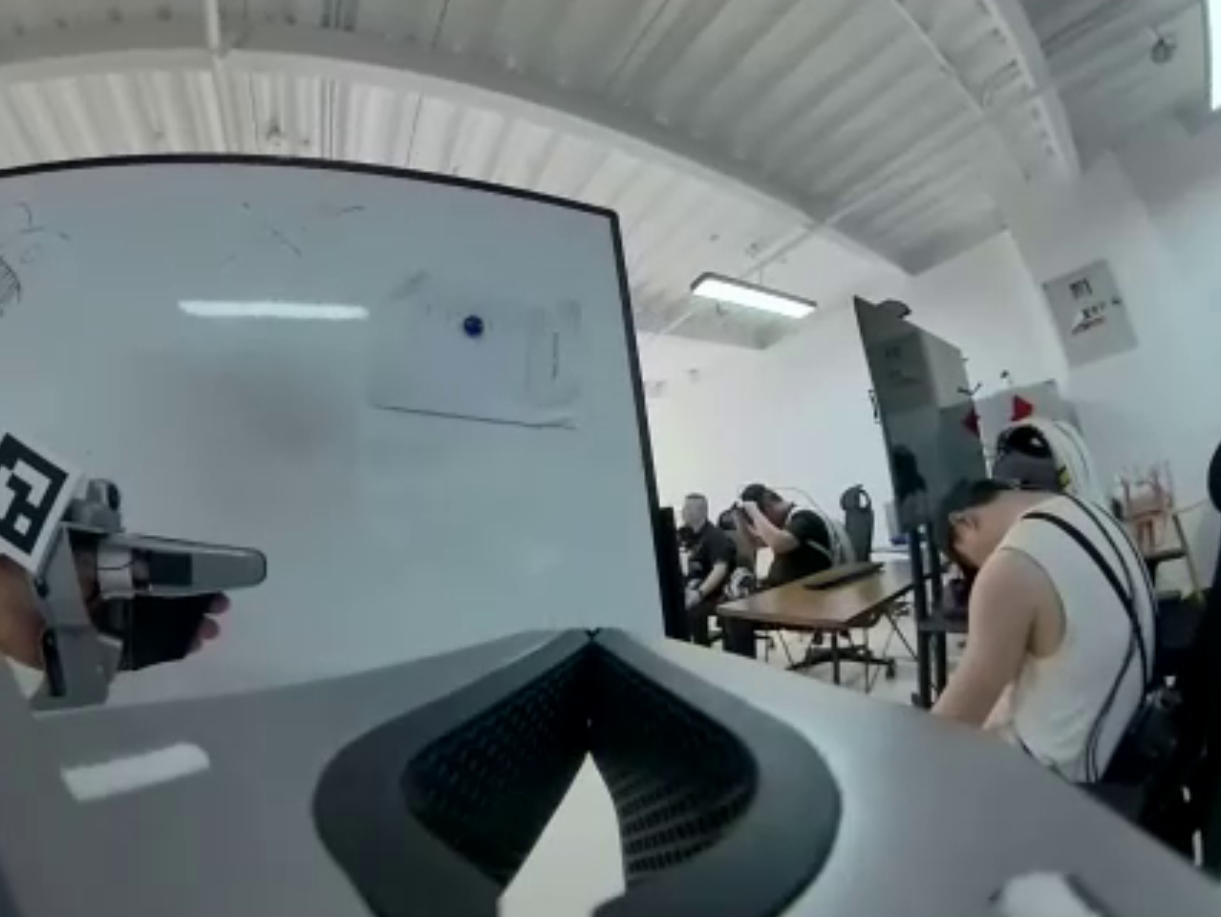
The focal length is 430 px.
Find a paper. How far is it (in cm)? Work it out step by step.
Pixel: (457, 353)
Opposite edges: (376, 338), (580, 365)
Size in pixels = sqrt((580 - 376)^2 + (365 - 338)^2) = 206 px
True size ≈ 30.4 cm
Depth = focal length * true size / size in pixels = 430 * 30.4 / 206 = 63.5 cm
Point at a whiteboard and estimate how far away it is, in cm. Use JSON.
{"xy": [285, 353], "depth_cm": 48.9}
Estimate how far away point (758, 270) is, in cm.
296.2
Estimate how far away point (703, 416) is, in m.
4.113
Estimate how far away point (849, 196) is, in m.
2.256
